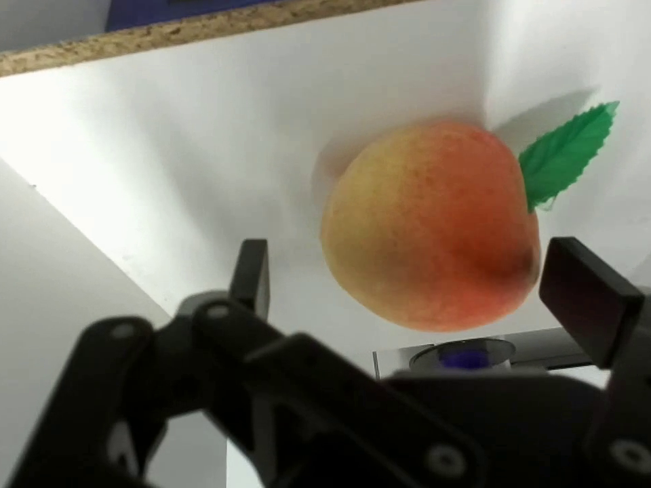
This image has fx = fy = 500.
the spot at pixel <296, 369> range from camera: 9 centimeters
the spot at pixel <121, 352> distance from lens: 10 centimeters
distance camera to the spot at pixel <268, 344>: 10 centimeters
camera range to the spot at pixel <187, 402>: 11 centimeters
